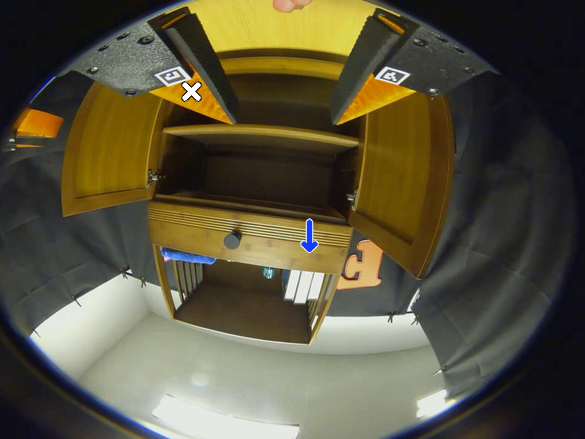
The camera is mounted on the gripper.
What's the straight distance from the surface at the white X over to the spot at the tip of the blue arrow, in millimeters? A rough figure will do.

~200 mm

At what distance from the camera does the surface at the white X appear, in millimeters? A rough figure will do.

~70 mm

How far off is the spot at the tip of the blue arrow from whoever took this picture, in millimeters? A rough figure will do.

~218 mm

